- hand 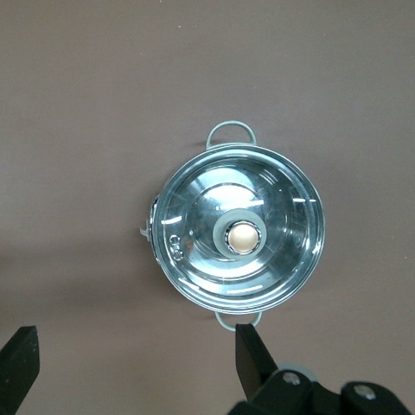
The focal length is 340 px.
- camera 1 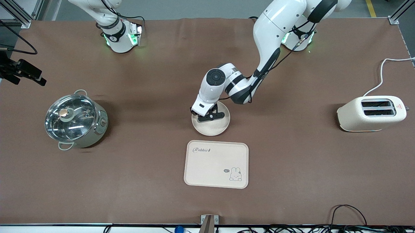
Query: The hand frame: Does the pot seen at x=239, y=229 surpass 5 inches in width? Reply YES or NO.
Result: YES
